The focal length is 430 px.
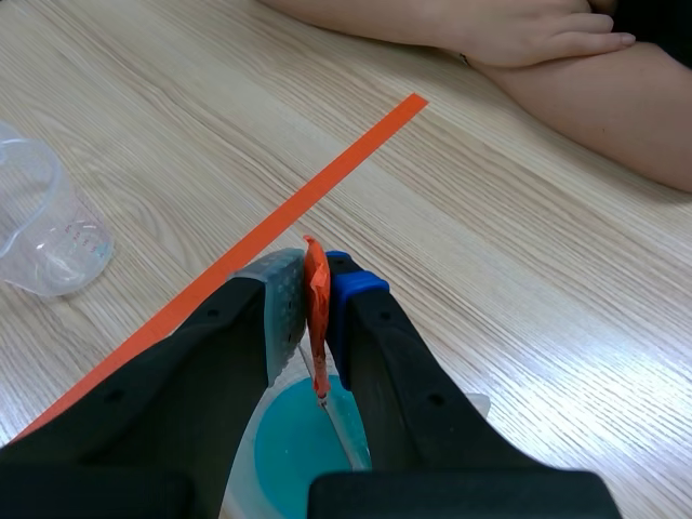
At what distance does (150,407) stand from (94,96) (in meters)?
0.479

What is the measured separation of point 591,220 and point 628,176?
57mm

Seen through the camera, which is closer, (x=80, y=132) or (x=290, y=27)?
(x=80, y=132)

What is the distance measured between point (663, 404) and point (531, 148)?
0.217 metres

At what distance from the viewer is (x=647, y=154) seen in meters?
0.323

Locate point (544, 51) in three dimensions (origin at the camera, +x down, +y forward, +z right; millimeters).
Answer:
(-163, 330, 152)

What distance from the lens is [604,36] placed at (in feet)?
1.034

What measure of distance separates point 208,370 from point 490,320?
0.257 m

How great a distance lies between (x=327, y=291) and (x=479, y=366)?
0.696 ft

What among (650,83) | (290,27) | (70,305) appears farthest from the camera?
(290,27)

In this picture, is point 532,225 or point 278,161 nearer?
point 532,225

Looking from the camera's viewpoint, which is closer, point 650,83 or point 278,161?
point 650,83

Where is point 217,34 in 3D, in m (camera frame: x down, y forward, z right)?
(-0.249, 0.466, -0.150)

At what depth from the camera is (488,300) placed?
1.011 feet

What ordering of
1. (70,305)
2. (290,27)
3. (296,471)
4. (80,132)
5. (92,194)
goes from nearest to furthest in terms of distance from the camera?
(296,471), (70,305), (92,194), (80,132), (290,27)

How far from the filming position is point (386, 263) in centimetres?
32.6

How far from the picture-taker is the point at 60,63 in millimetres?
460

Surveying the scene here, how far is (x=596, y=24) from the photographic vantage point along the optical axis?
320 mm

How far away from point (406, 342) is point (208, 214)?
1.021 feet

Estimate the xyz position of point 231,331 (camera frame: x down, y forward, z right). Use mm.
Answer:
(15, 85, -24)

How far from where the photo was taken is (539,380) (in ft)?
0.923

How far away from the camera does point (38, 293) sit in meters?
0.317

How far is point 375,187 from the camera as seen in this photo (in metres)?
0.358
